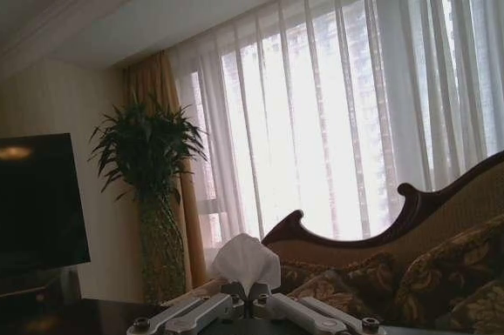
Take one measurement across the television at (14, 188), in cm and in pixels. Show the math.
True size ≈ 90.9 cm
Edge pixels: (10, 138), (21, 273)
Size in the image = √((21 − 10)² + (273 − 138)²) = 135 px
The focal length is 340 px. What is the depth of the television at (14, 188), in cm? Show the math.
Depth = focal length × true size ÷ size in the image = 340 × 90.9 ÷ 135 = 228.9 cm
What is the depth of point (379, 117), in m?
2.10
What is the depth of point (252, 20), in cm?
247.8
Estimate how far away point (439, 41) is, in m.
1.90
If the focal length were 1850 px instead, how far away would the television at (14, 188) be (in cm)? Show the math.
Depth = focal length × true size ÷ size in the image = 1850 × 90.9 ÷ 135 = 1245.7 cm
